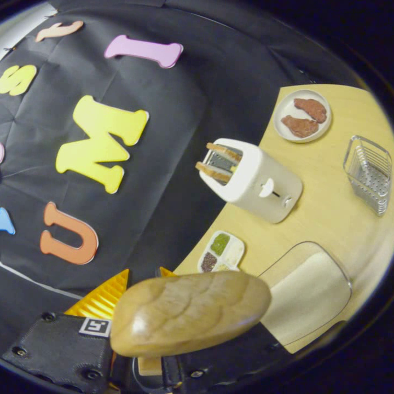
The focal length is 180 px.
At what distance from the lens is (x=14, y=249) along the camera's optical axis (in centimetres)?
48.7

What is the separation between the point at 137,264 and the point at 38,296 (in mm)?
575

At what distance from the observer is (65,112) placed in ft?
1.482

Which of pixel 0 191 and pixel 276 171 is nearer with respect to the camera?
pixel 276 171

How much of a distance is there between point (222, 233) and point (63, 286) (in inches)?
33.45

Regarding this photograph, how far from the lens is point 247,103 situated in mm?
582

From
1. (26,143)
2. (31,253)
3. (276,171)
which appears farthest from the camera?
(31,253)

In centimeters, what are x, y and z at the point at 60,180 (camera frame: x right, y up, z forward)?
(-52.3, 8.1, 52.9)

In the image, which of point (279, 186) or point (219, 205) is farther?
point (219, 205)

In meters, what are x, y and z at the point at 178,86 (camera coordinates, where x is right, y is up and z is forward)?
(-0.027, 0.441, 0.507)

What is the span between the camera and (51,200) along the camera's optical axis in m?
0.538

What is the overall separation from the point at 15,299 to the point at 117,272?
647mm

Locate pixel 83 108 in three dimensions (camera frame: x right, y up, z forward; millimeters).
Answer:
(-380, 382, 468)

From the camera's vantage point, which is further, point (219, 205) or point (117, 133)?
point (219, 205)

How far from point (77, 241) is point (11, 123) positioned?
706 millimetres

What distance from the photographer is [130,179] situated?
0.604 m

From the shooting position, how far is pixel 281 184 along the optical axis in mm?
314

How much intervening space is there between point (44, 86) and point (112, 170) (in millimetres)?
536

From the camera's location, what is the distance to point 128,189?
61.2 centimetres

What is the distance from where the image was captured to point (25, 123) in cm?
39.4

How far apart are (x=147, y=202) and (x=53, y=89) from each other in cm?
66.5

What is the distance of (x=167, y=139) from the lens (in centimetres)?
57.9

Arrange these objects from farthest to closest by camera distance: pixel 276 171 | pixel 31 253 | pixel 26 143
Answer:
1. pixel 31 253
2. pixel 26 143
3. pixel 276 171
